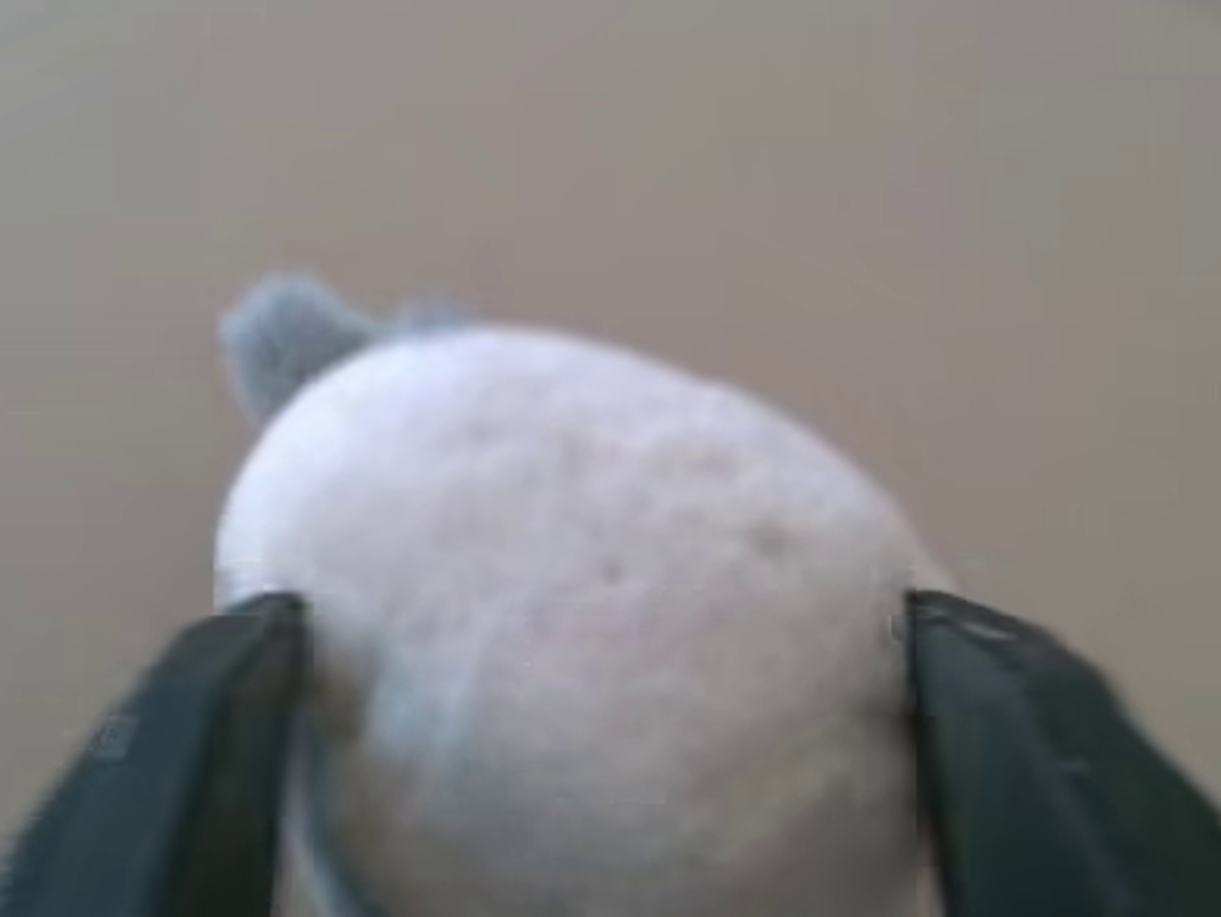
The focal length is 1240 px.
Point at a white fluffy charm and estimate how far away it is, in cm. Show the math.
Position in the image: (610, 814)
Edges: (315, 679), (904, 726)
Span in the image = sqrt((904 - 315)**2 + (726 - 679)**2) = 591 px
Real span ~ 5.9 cm
Depth = focal length * real span / span in the image = 1240 * 5.9 / 591 = 12.4 cm
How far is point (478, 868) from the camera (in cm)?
11.8
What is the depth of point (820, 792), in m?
0.119
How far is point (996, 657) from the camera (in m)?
0.110
